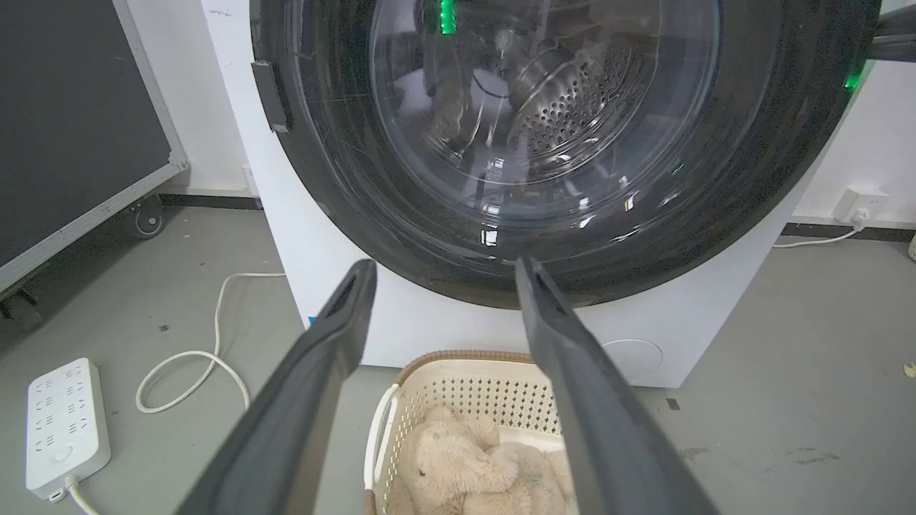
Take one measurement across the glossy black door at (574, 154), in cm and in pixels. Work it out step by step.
True size ≈ 46.9 cm
Endpoints: (288, 154), (816, 154)
Size in pixels = 816 - 288 = 528 px
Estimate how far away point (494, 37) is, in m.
0.34
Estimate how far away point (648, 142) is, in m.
0.35
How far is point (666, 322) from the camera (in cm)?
47.0
